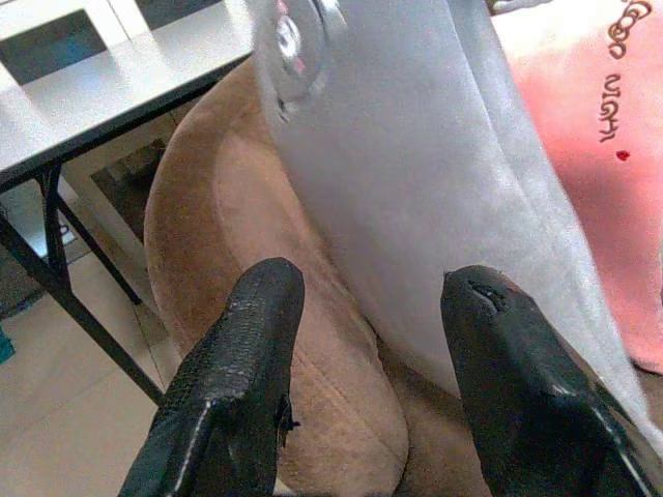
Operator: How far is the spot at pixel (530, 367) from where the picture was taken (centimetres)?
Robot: 6.3 cm
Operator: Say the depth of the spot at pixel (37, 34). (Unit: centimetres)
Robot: 101.9 cm
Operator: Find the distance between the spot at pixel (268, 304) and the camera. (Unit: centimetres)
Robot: 7.4 cm
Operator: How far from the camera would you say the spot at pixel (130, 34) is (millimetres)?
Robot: 1114 mm
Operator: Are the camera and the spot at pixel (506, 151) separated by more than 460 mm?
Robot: no
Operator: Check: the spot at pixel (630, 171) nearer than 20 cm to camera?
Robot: no
